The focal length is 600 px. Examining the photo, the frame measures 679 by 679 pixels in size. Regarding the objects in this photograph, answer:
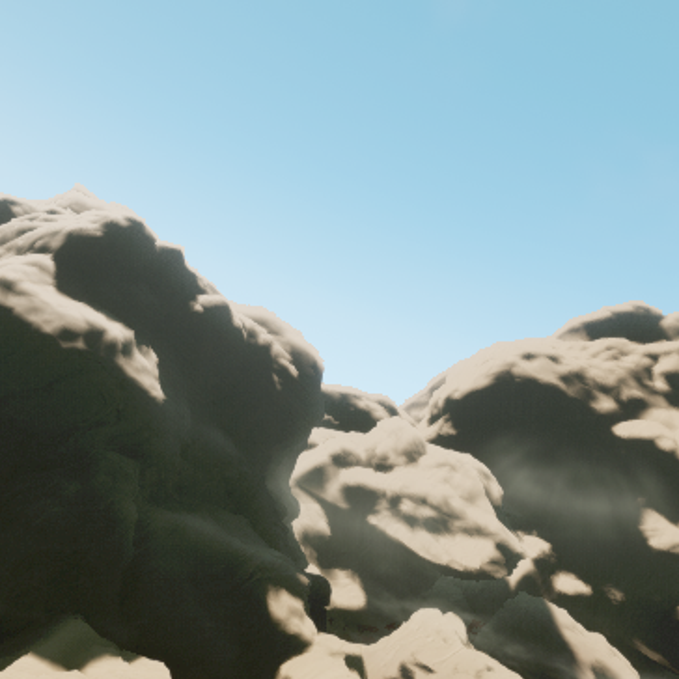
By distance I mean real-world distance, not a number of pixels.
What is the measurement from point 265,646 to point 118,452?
1786 cm

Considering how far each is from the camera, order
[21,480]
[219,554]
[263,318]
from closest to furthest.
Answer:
[21,480] < [219,554] < [263,318]

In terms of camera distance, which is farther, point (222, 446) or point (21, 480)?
point (222, 446)

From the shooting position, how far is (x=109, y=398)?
42312 mm

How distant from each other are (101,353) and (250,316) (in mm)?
29805

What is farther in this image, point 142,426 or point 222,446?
point 222,446

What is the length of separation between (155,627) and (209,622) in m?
3.81

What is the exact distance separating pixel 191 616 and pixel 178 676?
3761mm

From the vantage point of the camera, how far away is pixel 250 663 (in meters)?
40.5

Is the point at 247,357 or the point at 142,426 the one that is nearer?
the point at 142,426

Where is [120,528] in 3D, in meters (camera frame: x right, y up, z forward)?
(-13.97, -12.42, 38.42)

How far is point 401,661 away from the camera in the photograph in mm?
55075

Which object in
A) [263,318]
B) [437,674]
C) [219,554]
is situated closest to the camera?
[219,554]

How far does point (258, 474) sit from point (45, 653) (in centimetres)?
3130

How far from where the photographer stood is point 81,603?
3561 cm

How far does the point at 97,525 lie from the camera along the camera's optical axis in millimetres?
37445

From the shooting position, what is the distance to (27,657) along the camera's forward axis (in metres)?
26.5

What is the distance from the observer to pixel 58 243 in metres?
50.6

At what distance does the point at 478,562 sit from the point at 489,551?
8.58ft

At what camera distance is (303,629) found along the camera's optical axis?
1673 inches

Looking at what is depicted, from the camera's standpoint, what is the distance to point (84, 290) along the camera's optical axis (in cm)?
4891

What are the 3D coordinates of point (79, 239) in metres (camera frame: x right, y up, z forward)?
(-20.74, 7.52, 51.72)

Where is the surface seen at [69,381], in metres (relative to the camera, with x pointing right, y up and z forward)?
(-17.34, -3.09, 40.42)
